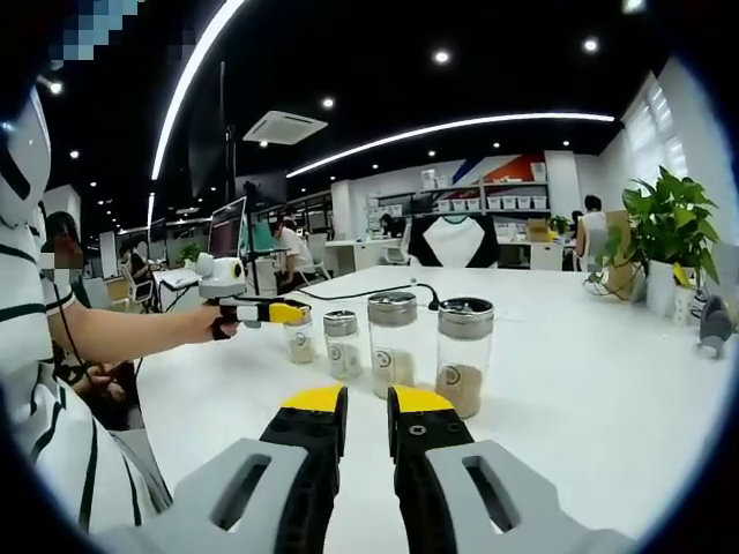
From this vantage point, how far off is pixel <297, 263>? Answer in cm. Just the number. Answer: 250.4
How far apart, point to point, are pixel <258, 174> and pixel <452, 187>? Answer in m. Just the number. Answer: 4.177
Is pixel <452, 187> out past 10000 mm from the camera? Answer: no
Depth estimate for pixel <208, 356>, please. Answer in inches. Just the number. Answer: 15.0
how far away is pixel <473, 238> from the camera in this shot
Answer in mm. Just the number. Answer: 1143
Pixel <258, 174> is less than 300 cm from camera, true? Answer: yes
